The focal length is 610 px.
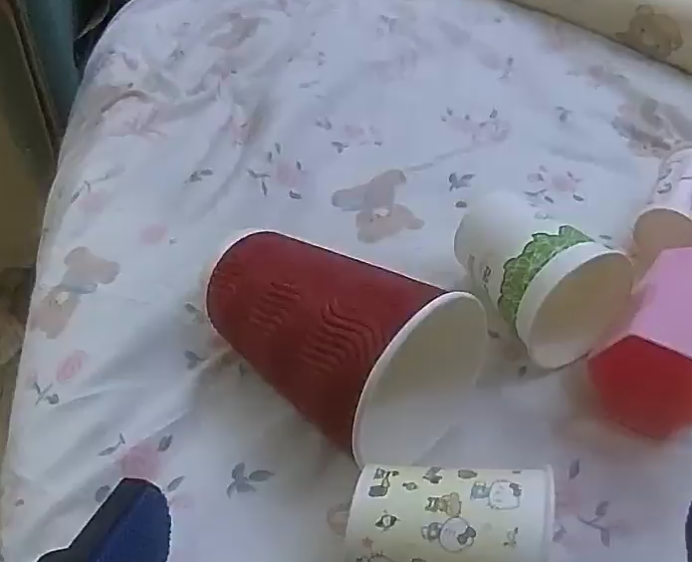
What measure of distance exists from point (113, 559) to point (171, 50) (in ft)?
1.749

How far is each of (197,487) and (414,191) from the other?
0.240m

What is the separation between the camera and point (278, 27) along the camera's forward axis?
560mm

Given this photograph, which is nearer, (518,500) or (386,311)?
(518,500)

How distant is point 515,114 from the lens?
47.4 centimetres

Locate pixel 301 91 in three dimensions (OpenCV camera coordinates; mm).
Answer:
(-38, -153, 480)

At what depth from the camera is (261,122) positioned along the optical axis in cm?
45.7

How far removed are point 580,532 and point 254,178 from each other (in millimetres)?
296

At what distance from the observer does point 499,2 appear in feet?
2.002

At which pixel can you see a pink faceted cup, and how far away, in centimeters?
(672, 341), 24.5 centimeters

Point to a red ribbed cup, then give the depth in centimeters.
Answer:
[322, 336], 24.7 centimeters

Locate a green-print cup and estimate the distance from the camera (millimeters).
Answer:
(537, 285), 276 millimeters

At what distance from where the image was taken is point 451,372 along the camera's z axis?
281mm

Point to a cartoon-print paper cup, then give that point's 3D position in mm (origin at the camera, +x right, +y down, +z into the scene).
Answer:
(447, 548), at (33, 90, 192)

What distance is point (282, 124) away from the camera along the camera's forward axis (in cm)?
45.2

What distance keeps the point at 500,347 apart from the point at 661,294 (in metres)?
0.091

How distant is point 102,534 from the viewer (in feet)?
0.295

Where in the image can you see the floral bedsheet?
(322,101)

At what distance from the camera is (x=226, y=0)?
604mm

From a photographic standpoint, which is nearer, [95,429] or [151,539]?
[151,539]

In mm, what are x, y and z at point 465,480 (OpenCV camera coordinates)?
(42, 72, 210)

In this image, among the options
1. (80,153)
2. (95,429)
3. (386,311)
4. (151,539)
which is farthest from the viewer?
(80,153)
